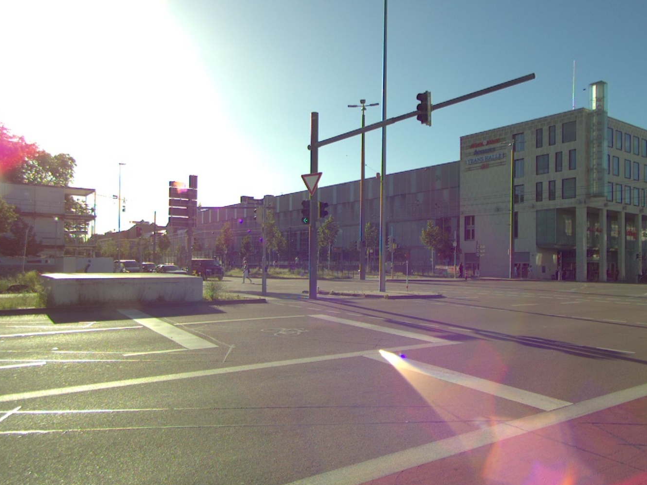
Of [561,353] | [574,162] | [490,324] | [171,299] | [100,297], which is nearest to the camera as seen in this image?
[561,353]

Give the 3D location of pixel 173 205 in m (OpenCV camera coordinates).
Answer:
(-10.39, -2.41, 32.12)

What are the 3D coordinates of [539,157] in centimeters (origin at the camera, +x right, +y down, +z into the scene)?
(2898, -1098, 6747)

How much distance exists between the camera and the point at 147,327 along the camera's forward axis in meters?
8.67

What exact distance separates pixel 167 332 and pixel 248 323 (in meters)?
1.81

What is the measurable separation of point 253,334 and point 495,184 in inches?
2729

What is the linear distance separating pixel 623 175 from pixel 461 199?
2152cm

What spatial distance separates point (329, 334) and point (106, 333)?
12.7ft

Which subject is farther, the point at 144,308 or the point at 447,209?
the point at 447,209

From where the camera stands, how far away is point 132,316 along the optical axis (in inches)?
392

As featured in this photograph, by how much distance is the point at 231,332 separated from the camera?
852 centimetres

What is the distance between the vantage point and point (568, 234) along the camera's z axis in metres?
68.1

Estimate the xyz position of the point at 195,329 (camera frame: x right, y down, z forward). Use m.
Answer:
(-2.37, 1.55, 8.61)

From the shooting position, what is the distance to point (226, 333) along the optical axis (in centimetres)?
834

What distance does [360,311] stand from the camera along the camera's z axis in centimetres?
1200

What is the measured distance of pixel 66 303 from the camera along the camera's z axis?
440 inches

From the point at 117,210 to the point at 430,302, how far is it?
3482 cm

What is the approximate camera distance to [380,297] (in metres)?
16.2

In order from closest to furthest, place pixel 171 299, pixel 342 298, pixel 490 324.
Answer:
1. pixel 490 324
2. pixel 171 299
3. pixel 342 298

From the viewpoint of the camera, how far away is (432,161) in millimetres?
80326

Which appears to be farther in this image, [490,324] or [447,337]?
[490,324]

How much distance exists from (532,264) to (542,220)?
5.83 meters

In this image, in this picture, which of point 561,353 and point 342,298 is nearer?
point 561,353
